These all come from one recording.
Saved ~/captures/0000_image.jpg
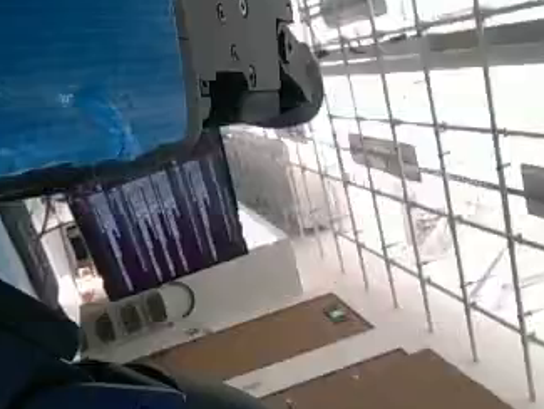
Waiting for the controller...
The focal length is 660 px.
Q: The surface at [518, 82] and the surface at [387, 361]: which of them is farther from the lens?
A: the surface at [387, 361]
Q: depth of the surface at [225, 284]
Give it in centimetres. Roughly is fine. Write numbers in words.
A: five hundred thirty-six centimetres
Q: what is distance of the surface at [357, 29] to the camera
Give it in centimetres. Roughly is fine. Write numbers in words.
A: four hundred seventy-six centimetres
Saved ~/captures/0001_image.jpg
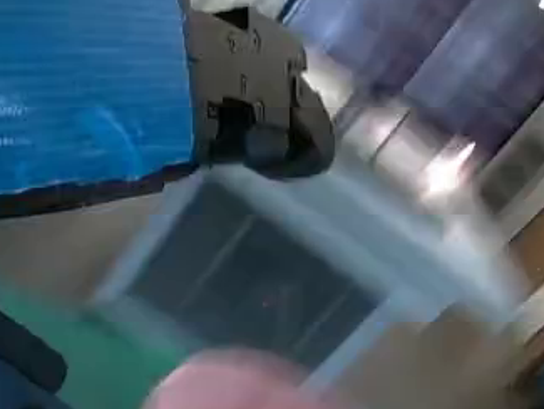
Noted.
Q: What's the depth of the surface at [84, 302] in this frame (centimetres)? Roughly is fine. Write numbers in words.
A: one hundred sixty-five centimetres
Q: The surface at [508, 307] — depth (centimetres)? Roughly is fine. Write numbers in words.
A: one hundred twenty-five centimetres
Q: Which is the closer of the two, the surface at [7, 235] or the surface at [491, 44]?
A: the surface at [491, 44]
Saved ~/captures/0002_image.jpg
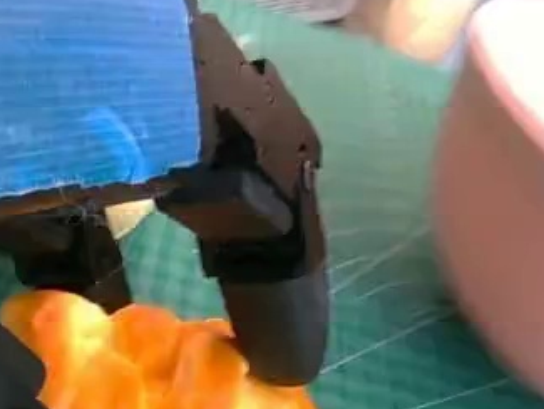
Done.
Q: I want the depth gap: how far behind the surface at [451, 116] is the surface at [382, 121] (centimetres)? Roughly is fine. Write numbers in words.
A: twelve centimetres
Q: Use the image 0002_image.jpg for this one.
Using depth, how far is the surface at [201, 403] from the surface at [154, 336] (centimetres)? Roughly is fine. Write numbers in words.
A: two centimetres
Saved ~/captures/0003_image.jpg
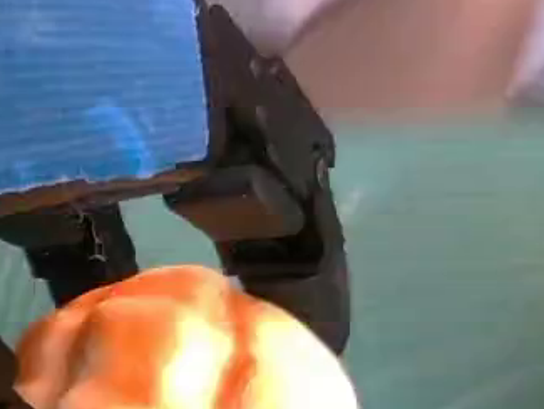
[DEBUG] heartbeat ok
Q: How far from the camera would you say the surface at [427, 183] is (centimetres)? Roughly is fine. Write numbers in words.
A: thirty-six centimetres
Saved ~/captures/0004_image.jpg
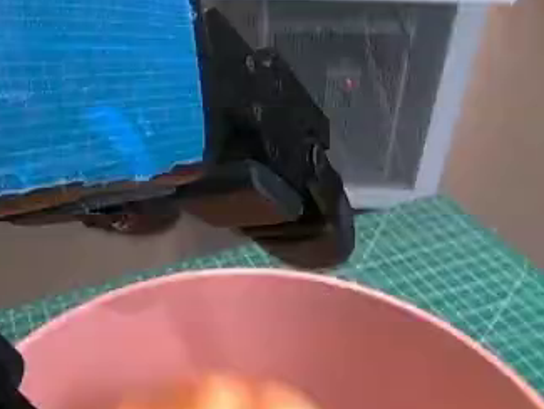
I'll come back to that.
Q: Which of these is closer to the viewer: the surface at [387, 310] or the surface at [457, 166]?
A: the surface at [387, 310]
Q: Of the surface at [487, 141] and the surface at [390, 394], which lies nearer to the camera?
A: the surface at [390, 394]
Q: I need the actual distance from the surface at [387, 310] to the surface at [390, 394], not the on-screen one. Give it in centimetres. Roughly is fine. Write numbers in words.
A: three centimetres
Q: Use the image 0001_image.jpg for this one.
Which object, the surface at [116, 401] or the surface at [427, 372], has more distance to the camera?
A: the surface at [427, 372]
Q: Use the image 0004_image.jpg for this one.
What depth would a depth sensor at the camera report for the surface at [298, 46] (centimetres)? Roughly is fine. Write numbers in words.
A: one hundred twenty-eight centimetres
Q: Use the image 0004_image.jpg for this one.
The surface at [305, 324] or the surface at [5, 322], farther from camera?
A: the surface at [5, 322]
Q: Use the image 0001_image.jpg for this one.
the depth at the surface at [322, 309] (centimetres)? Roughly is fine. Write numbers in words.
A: one hundred forty-seven centimetres
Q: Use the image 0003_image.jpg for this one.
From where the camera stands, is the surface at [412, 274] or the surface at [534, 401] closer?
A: the surface at [534, 401]
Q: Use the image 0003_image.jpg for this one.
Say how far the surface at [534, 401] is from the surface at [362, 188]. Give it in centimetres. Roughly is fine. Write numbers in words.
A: fourteen centimetres
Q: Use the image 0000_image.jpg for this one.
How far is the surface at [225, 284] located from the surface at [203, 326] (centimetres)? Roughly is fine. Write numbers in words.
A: forty centimetres
